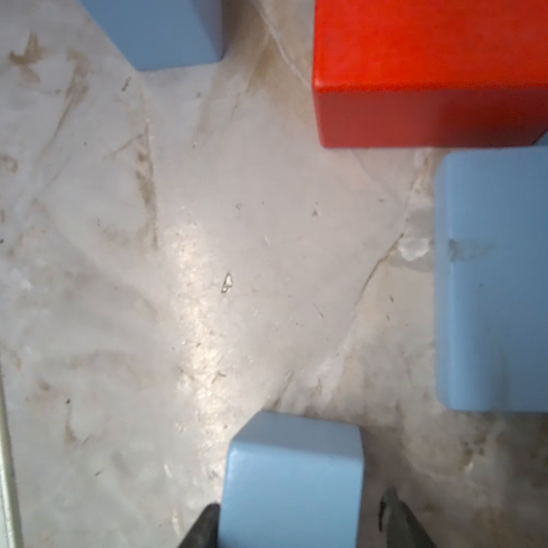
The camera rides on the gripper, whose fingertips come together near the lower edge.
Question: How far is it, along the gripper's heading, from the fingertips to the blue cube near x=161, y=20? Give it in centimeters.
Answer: Around 5.8cm

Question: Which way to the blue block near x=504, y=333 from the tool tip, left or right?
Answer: Right

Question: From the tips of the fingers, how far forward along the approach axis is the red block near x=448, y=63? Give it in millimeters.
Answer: Around 30mm

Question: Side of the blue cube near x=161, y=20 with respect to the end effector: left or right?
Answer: Left

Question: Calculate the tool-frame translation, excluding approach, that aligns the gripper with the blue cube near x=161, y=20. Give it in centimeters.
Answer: 4.0cm to the left, 10.8cm up

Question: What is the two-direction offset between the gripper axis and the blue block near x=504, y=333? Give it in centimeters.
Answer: 4.7cm to the right, 4.4cm up

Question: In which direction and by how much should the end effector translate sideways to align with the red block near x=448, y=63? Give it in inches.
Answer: 1.2in to the right

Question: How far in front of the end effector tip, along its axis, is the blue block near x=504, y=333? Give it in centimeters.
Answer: Around 1.6cm

